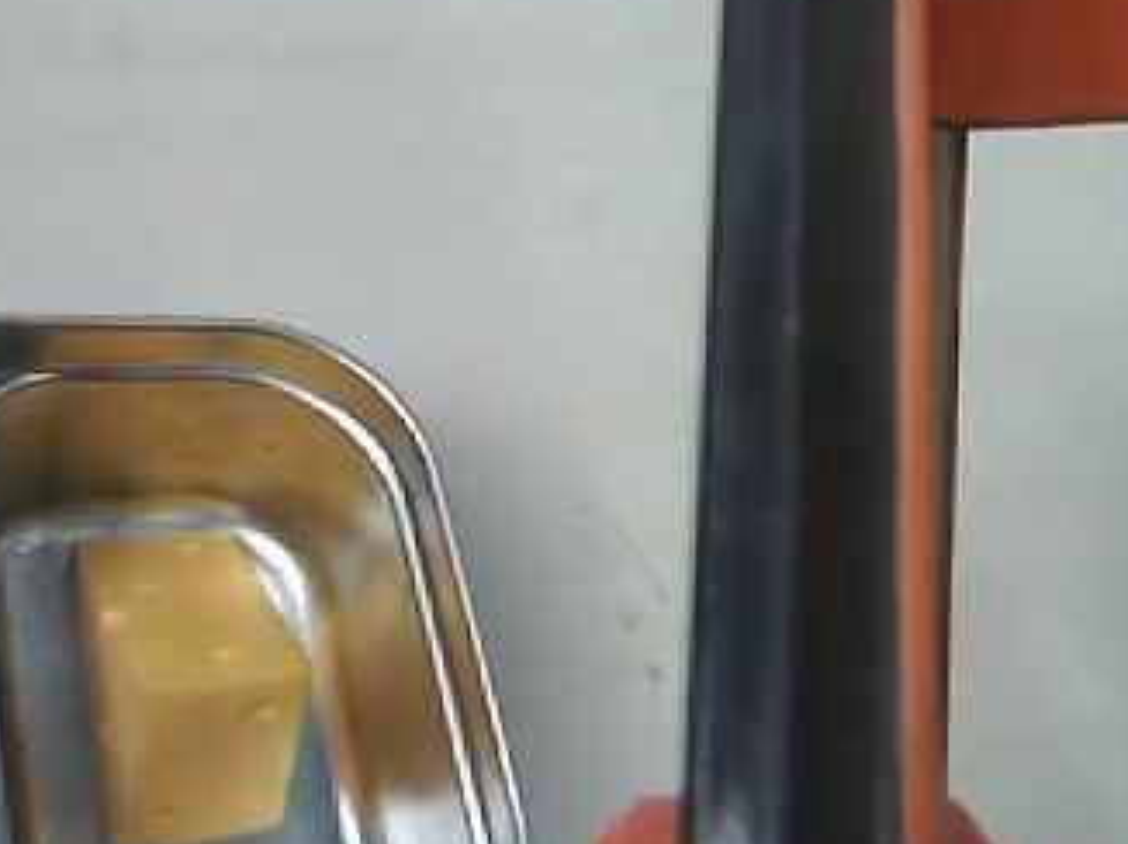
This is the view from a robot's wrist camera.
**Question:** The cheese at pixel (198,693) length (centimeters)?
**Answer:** Around 6.8 cm long.

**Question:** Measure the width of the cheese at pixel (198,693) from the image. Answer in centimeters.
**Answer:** 4.3 cm, roughly.

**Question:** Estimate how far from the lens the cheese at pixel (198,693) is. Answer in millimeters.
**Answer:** 323 mm, roughly.

